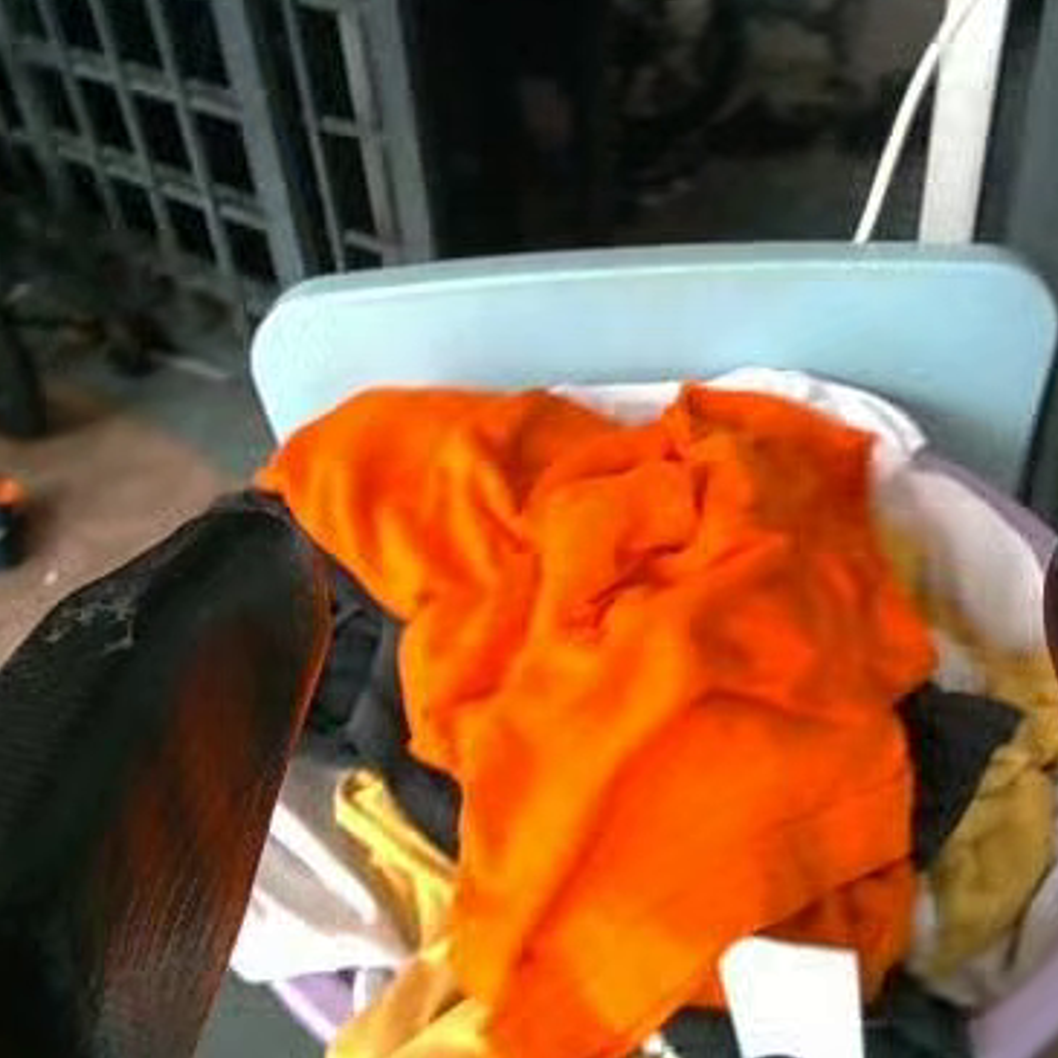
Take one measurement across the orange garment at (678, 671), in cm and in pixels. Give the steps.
Real size ≈ 16.1 cm
Opposite edges: (419, 753), (906, 600)
Size in pixels = √((906 - 419)² + (753 - 600)²) = 510 px
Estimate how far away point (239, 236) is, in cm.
155.0
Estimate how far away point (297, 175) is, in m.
1.384
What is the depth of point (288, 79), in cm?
132.8
